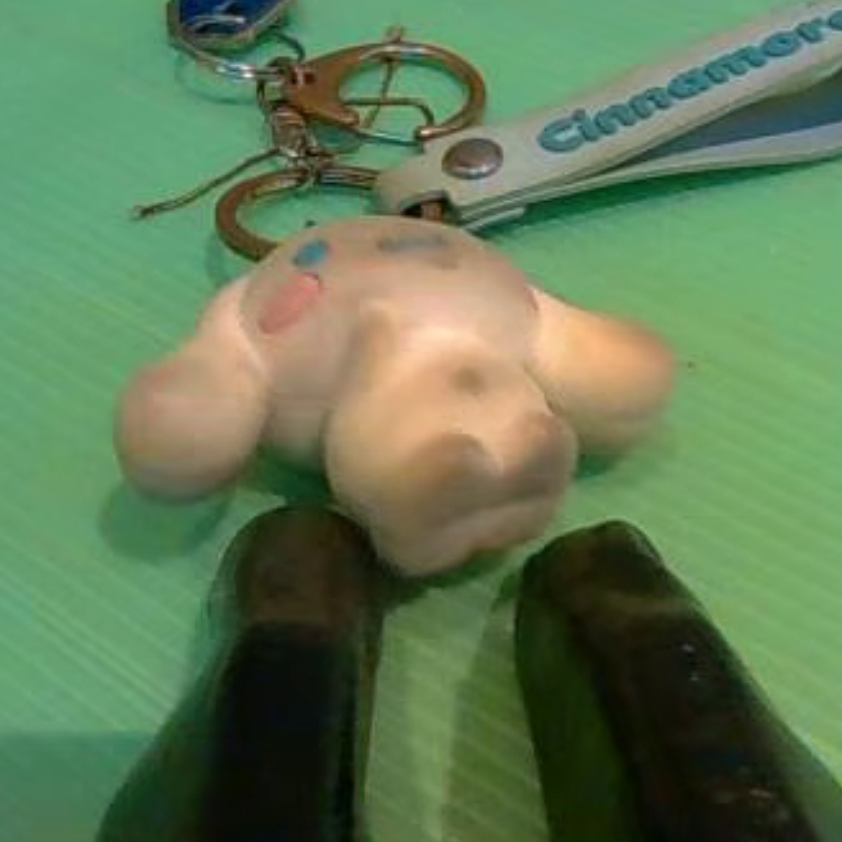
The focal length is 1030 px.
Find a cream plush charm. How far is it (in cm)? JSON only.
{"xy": [399, 386], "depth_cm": 9.9}
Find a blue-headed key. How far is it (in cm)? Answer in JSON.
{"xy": [234, 6], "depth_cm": 16.4}
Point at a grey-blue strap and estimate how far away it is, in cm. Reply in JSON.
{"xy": [709, 83], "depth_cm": 13.0}
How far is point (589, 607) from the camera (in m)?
0.09
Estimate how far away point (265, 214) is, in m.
0.15
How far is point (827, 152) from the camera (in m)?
0.14
